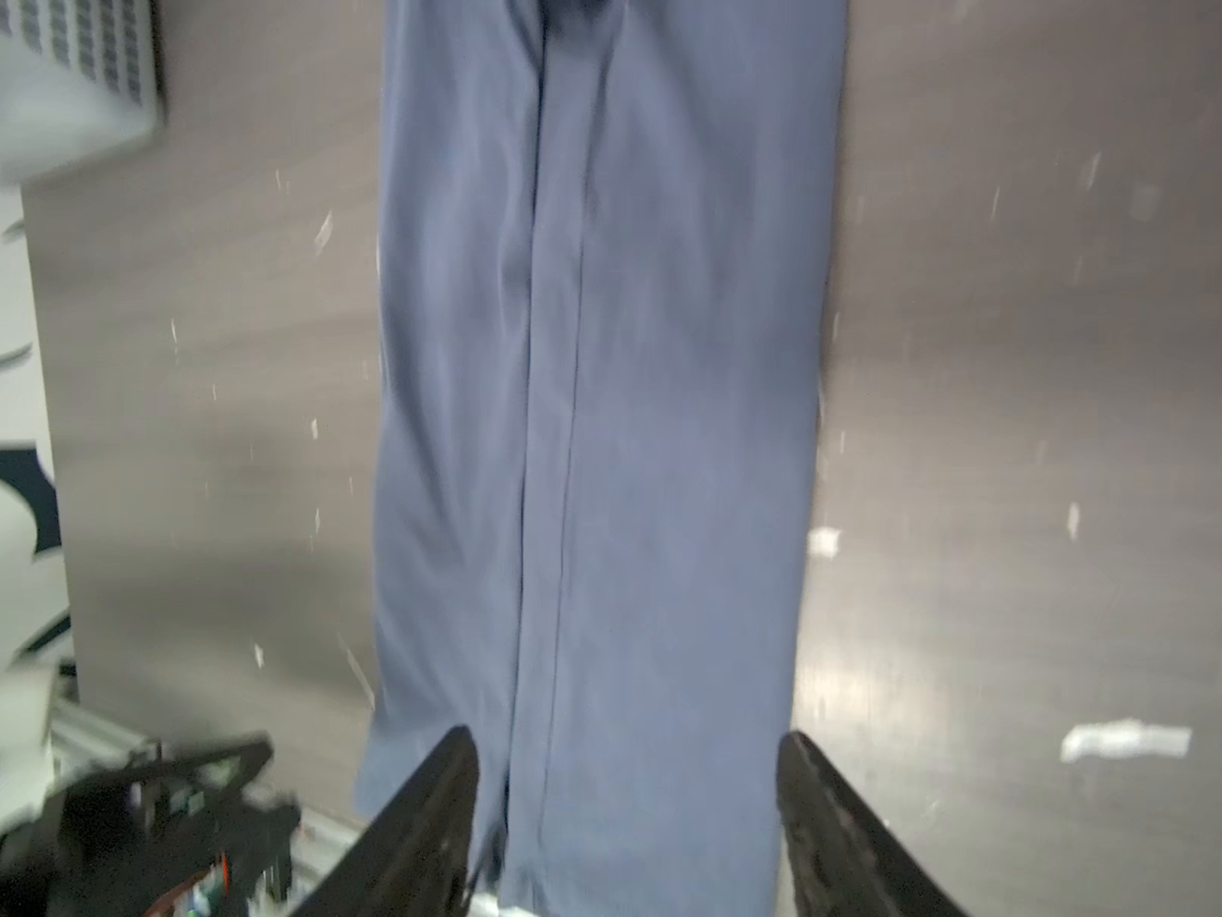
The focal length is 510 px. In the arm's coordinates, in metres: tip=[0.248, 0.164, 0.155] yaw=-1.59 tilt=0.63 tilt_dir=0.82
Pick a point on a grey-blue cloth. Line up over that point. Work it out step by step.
Grey-blue cloth: pixel (609, 141)
Spot straight below the gripper: (783, 564)
Error right in the image ~ -0.081 m
Error up in the image ~ 0.180 m
Image right, in the arm's axes = (cos(yaw), sin(yaw)) = (cos(-1.59), sin(-1.59)) = (-0.019, -1.000)
Image up, in the arm's axes = (-sin(yaw), cos(yaw)) = (1.000, -0.019)
Move = error right * image right + error up * image up = -0.081 * (-0.019, -1.000) + 0.180 * (1.000, -0.019) = (0.182, 0.078) m
Target = tip + move = (0.248, 0.164) + (0.182, 0.078) = (0.430, 0.242) m
Length of the move = sqrt(0.182**2 + 0.078**2) = 0.198 m
Lined up before the move (within 0.02 m)? 0.198 >= 0.02, so no
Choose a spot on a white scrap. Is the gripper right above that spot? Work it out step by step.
White scrap: pixel (1118, 740)
Spot straight below the gripper: (783, 564)
Error right in the image ~ 0.113 m
Error up in the image ~ -0.045 m
Image right, in the arm's axes = (cos(yaw), sin(yaw)) = (cos(-1.59), sin(-1.59)) = (-0.019, -1.000)
Image up, in the arm's axes = (-sin(yaw), cos(yaw)) = (1.000, -0.019)
Move = error right * image right + error up * image up = 0.113 * (-0.019, -1.000) + (-0.045) * (1.000, -0.019) = (-0.047, -0.112) m
Target = tip + move = (0.248, 0.164) + (-0.047, -0.112) = (0.201, 0.052) m
Length of the move = sqrt((-0.047)**2 + (-0.112)**2) = 0.121 m
Lined up (within 0.02 m)? 0.121 >= 0.02, so no
